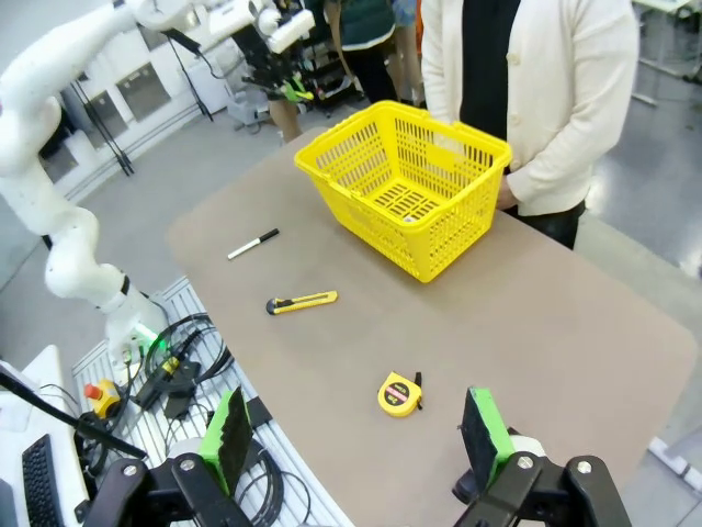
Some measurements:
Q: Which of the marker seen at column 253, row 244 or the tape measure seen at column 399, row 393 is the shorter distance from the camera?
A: The tape measure
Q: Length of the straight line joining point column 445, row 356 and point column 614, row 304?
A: 31.3 centimeters
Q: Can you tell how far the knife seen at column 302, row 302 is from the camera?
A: 75.7 centimeters
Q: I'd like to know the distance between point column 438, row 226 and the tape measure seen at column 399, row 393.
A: 25.9 centimeters
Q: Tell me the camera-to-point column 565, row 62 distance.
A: 53.8 centimeters
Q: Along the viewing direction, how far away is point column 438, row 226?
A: 59.8 centimeters
